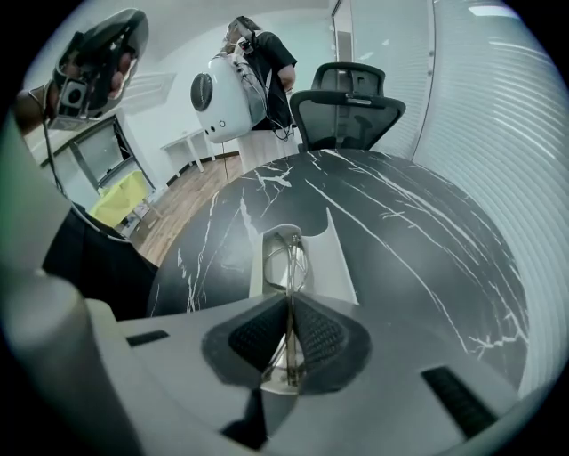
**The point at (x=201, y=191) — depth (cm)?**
156.2 centimetres

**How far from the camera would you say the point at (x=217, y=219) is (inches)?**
8.9 inches

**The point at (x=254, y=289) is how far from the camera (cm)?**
14.1 centimetres

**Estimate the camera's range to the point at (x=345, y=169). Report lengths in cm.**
29.7 centimetres

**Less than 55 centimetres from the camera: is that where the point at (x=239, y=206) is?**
Yes

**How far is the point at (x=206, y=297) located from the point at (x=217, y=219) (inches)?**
5.3 inches

